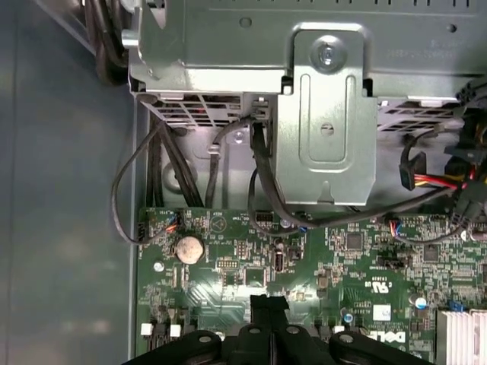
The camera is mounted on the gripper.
The real-world length of the metal drive bracket located at x=325, y=127 comes to approximately 8.6 cm.
From the image, the width of the metal drive bracket located at x=325, y=127 is estimated at 4.8 cm.
From the camera's viewpoint, the closer of the metal drive bracket located at x=325, y=127 and the chip located at x=354, y=239 is the metal drive bracket.
